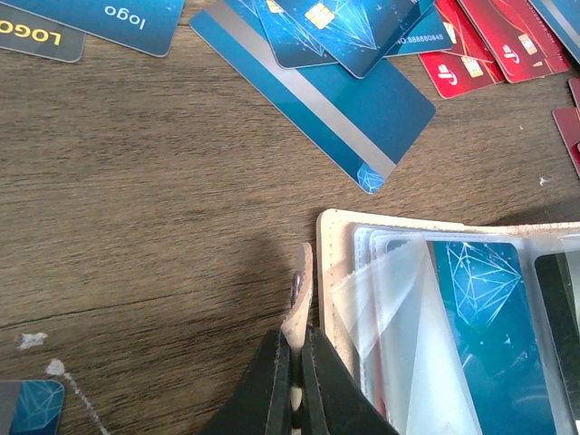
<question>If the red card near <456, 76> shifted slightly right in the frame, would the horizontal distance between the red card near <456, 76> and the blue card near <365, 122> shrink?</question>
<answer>no</answer>
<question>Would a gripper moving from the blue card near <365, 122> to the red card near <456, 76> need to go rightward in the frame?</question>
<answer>yes</answer>
